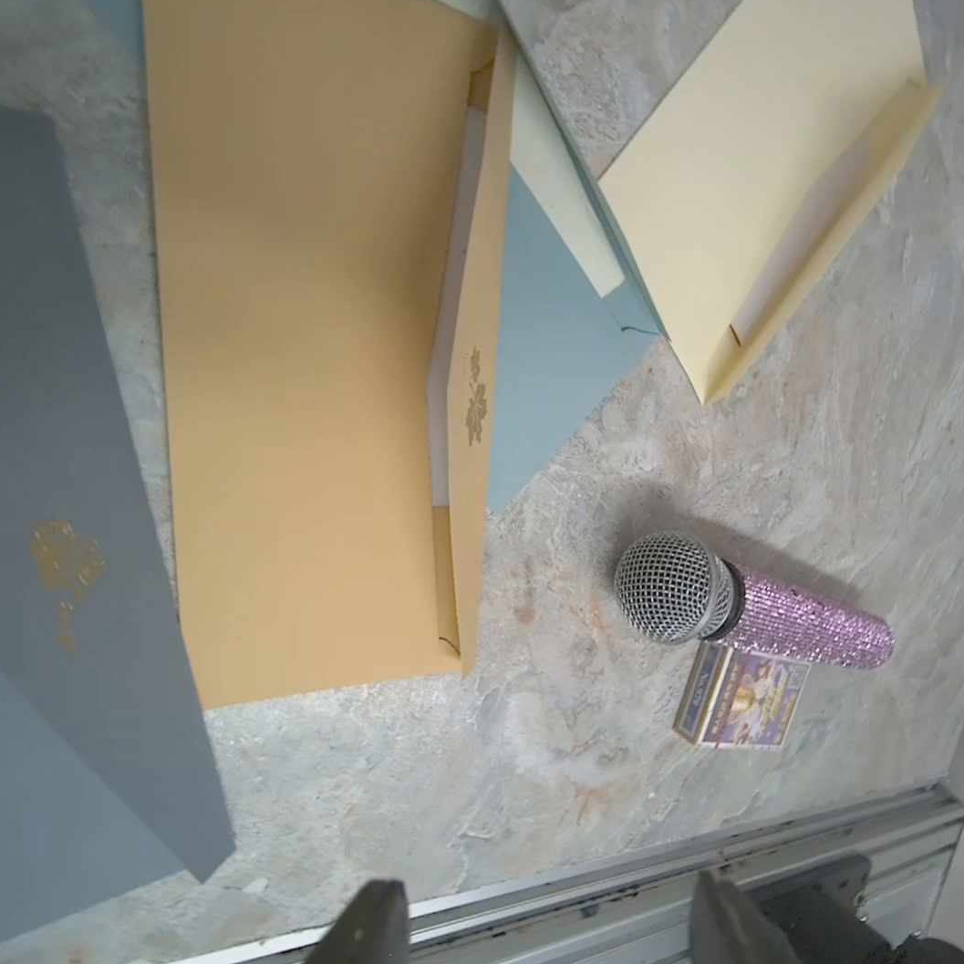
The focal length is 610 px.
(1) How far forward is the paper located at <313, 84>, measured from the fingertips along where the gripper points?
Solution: 16.1 centimeters.
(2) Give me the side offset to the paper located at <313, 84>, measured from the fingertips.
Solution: Left: 7.1 centimeters.
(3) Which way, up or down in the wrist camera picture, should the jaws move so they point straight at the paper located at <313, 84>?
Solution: Up.
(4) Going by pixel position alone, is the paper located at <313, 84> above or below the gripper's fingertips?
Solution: Above.
